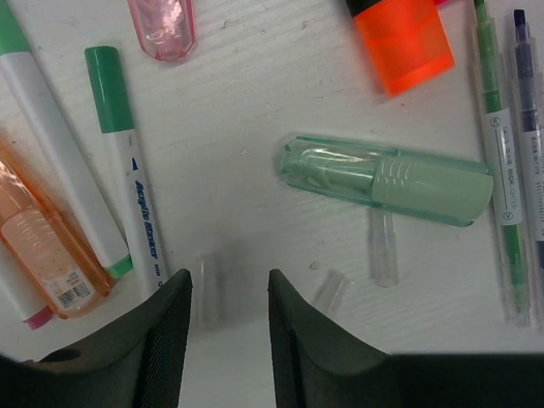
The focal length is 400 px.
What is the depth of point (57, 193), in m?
0.164
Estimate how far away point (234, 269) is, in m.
0.178
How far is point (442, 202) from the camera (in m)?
0.159
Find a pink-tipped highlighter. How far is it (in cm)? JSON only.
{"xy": [161, 5], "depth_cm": 14.0}
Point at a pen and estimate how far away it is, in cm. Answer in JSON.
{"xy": [496, 114], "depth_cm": 15.9}
